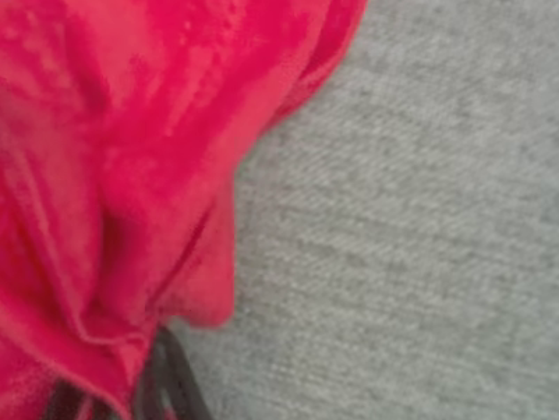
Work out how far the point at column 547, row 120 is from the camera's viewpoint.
approx. 0.102 meters
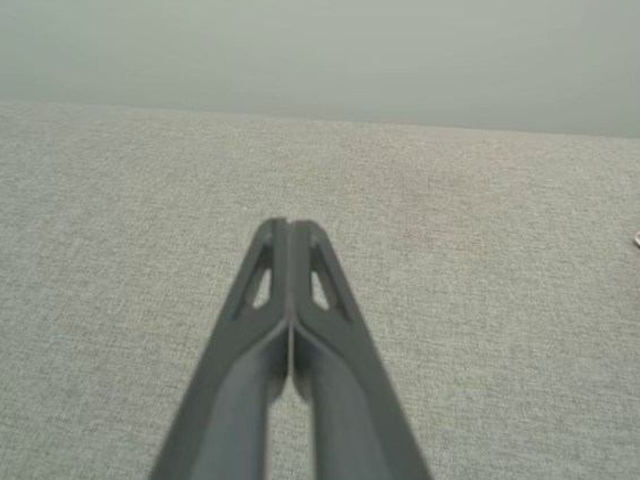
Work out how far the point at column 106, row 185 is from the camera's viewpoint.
approx. 0.359 meters
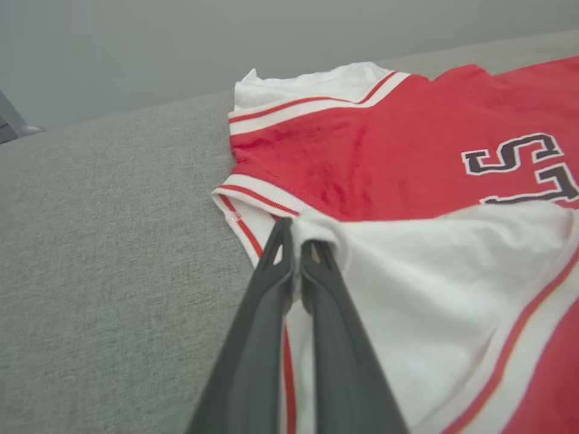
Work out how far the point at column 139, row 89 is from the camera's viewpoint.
approx. 0.473 meters
